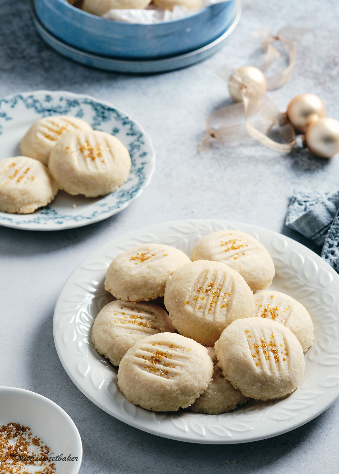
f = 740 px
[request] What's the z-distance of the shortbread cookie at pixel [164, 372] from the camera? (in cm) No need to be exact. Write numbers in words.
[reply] Forty centimetres.
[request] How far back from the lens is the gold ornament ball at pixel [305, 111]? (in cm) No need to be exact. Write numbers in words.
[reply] Fifty-nine centimetres.
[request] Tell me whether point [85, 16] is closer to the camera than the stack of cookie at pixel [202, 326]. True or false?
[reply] False.
